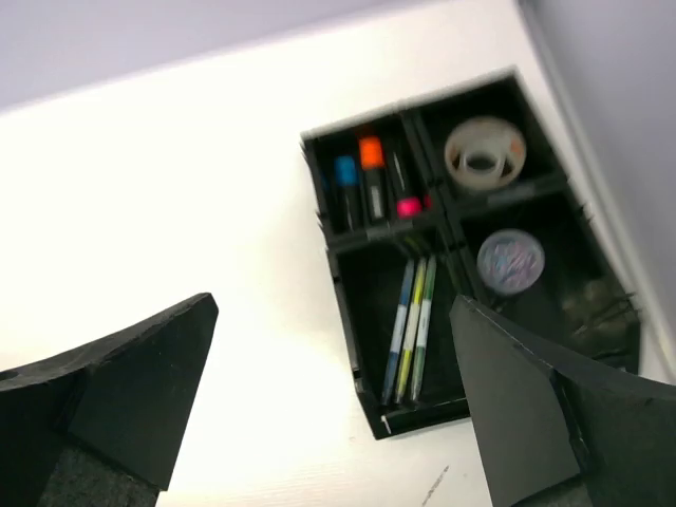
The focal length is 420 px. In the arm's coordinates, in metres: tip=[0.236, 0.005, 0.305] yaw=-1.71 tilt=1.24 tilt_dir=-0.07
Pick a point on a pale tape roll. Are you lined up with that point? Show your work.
Pale tape roll: at (484, 152)
Where the gripper would land if it went straight down: (403, 371)
Gap right in the image ≈ 0.105 m
Gap up in the image ≈ 0.245 m
Image right, in the arm's axes = (cos(yaw), sin(yaw)) = (cos(-1.71), sin(-1.71)) = (-0.139, -0.990)
Image up, in the arm's axes = (-sin(yaw), cos(yaw)) = (0.990, -0.139)
Move = gap right * image right + gap up * image up = 0.105 * (-0.139, -0.990) + 0.245 * (0.990, -0.139) = (0.228, -0.138) m
New position = tip + move = (0.236, 0.005) + (0.228, -0.138) = (0.464, -0.133) m
Distance to move = sqrt(0.228^2 + (-0.138)^2) = 0.267 m
Lined up (within 0.02 m)? 0.267 >= 0.02, so no
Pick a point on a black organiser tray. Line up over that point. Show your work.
Black organiser tray: at (338, 265)
Where the gripper would land if it went straight down: (403, 371)
Gap right in the image ≈ -0.052 m
Gap up in the image ≈ 0.093 m
Image right, in the arm's axes = (cos(yaw), sin(yaw)) = (cos(-1.71), sin(-1.71)) = (-0.139, -0.990)
Image up, in the arm's axes = (-sin(yaw), cos(yaw)) = (0.990, -0.139)
Move = gap right * image right + gap up * image up = -0.052 * (-0.139, -0.990) + 0.093 * (0.990, -0.139) = (0.099, 0.039) m
New position = tip + move = (0.236, 0.005) + (0.099, 0.039) = (0.335, 0.044) m
Distance to move = sqrt(0.099^2 + 0.039^2) = 0.106 m
Lined up before the move (within 0.02 m)? 0.106 >= 0.02, so no
